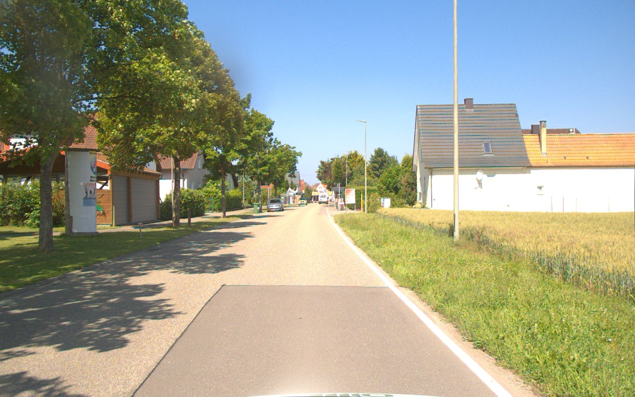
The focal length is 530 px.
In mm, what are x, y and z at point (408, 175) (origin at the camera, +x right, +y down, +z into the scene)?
(9431, -2058, 58843)

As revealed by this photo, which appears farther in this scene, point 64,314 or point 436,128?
point 436,128

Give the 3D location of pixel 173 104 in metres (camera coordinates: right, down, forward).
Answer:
(-4.21, -2.44, 15.08)

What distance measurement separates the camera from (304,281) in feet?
32.0

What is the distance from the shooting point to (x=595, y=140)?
49179 millimetres

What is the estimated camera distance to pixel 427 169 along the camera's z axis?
48950mm

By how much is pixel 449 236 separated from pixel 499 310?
12.7 m

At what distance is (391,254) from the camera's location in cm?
1299

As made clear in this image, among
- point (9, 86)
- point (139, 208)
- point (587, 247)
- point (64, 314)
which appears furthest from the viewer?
point (139, 208)

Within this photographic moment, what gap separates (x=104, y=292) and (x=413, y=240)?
30.3ft

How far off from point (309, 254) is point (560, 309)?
27.6ft

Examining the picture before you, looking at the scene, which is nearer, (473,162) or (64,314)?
(64,314)

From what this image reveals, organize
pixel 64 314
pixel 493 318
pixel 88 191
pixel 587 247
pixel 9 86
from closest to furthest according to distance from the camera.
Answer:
pixel 493 318
pixel 64 314
pixel 587 247
pixel 9 86
pixel 88 191

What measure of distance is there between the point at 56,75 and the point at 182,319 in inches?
435

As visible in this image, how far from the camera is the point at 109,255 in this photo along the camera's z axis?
48.0 feet

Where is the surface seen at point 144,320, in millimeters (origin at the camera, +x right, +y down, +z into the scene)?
(-2216, 1485, 6628)

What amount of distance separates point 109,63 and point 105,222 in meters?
15.5

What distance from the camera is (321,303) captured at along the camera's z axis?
7809 mm

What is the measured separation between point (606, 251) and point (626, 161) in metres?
44.2

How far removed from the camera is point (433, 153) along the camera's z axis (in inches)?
1914

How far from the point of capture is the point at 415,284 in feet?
29.9

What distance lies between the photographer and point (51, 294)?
876cm

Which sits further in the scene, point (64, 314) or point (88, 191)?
point (88, 191)
